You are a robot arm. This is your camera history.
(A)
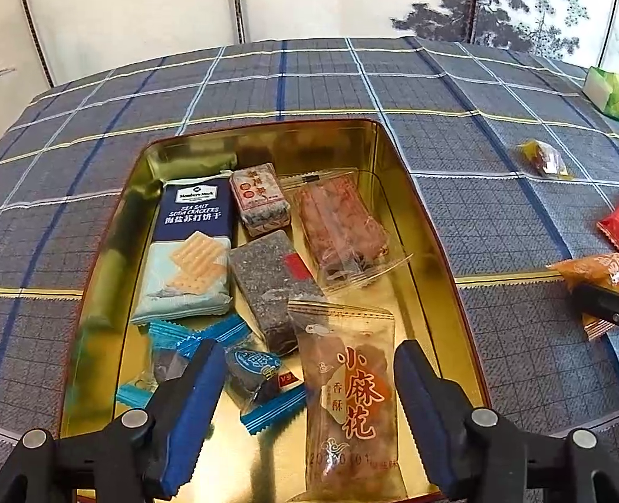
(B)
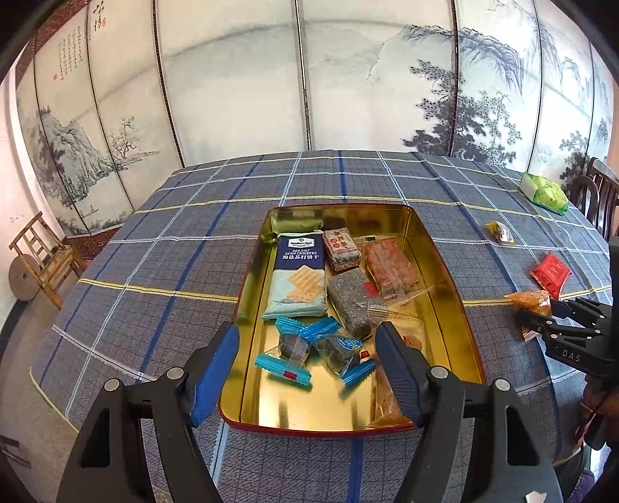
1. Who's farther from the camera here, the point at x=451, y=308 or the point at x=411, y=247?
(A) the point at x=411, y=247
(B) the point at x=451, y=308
A
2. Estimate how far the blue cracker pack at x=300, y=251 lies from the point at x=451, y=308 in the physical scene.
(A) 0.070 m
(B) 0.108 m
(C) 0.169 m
C
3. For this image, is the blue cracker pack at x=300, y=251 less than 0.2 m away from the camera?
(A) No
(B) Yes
A
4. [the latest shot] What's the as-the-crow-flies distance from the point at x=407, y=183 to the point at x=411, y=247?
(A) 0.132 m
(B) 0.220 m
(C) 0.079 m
B
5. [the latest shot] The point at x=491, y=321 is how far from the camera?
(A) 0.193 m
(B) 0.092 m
A
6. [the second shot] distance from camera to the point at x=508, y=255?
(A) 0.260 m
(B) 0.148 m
A
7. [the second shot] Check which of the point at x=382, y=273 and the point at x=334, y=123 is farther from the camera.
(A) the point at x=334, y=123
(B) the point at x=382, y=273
A
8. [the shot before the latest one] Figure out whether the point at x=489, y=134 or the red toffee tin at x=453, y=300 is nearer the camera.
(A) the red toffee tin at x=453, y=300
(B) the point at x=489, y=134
A
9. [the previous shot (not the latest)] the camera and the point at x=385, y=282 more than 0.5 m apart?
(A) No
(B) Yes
A
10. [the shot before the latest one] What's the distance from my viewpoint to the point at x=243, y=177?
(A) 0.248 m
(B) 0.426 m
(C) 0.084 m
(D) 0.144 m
A
